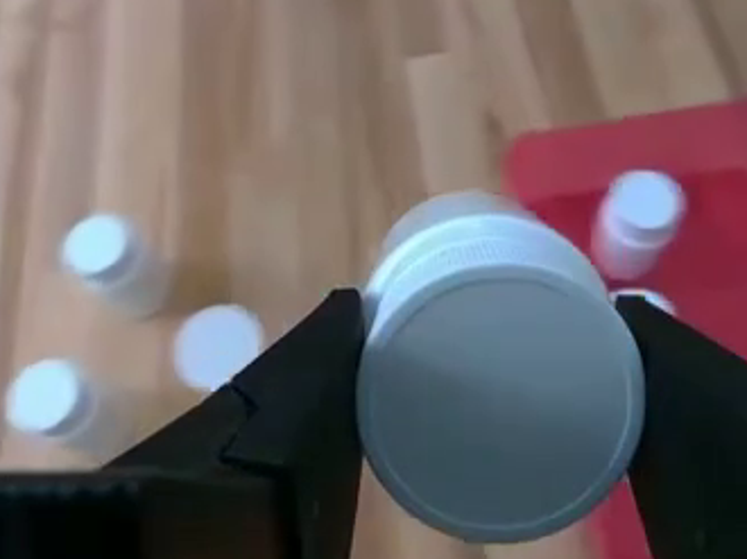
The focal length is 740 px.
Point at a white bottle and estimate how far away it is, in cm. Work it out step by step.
Pixel: (641, 211)
Edges: (601, 208), (668, 241)
Size in pixels = √((668 − 601)² + (241 − 208)²) = 75 px
Physical size ≈ 4.1 cm
Depth = focal length × physical size / size in pixels = 740 × 4.1 / 75 = 40.5 cm
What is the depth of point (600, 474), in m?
0.09
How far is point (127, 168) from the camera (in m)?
0.51
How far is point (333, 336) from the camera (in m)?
0.09
